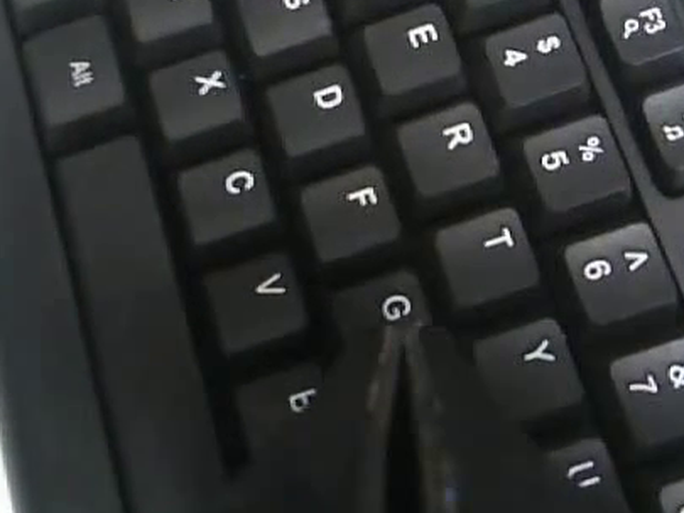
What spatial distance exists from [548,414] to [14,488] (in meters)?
0.087

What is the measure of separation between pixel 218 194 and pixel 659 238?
72mm

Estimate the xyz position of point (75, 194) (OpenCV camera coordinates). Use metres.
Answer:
(-0.045, -0.011, 0.144)

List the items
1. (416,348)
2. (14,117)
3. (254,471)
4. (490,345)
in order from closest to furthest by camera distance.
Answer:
(254,471), (416,348), (490,345), (14,117)

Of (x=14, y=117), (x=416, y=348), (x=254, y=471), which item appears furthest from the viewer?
(x=14, y=117)

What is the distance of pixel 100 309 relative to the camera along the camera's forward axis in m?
0.140

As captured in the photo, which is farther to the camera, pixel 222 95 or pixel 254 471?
pixel 222 95

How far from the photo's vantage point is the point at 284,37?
141 mm

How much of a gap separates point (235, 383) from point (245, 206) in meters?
0.028

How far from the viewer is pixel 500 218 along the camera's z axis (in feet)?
0.431

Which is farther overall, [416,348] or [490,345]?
[490,345]

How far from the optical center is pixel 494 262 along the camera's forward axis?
13.0 centimetres

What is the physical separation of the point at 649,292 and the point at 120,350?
84 millimetres

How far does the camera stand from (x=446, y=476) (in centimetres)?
7.7

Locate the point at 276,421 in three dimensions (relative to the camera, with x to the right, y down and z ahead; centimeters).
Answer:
(-1.0, 2.5, 13.2)

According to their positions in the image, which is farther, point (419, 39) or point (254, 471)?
point (419, 39)

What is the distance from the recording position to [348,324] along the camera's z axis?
0.132 meters

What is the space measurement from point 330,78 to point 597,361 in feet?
0.207

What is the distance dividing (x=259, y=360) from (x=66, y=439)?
3.4 centimetres

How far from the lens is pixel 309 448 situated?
82mm

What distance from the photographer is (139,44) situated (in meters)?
0.145

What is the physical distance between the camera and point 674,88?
13.0cm

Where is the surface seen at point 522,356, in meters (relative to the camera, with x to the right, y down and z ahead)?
(0.028, 0.015, 0.128)
